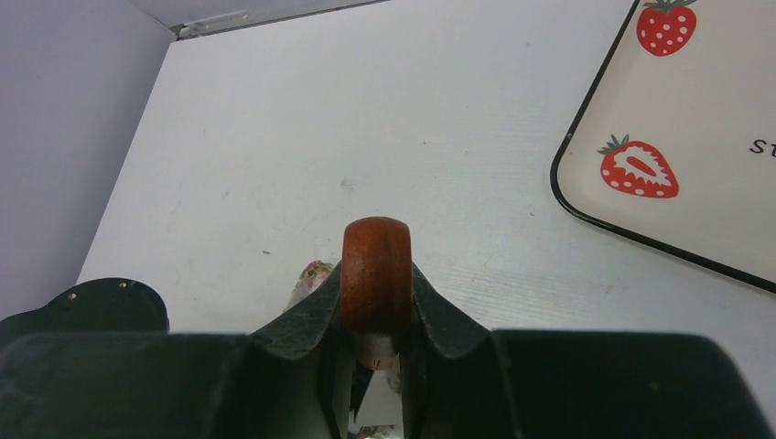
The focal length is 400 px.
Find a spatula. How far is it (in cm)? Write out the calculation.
Position in the image: (376, 247)
Opposite edges: (340, 294), (412, 294)
Size in the image = 412 − 340 = 72 px
True size ≈ 1.6 cm
Depth = focal length × true size / size in the image = 400 × 1.6 / 72 = 8.9 cm
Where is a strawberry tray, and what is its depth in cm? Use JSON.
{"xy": [705, 82], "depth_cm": 32.2}
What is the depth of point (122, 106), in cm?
72.9
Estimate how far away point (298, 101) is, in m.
0.540
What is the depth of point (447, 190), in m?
0.400
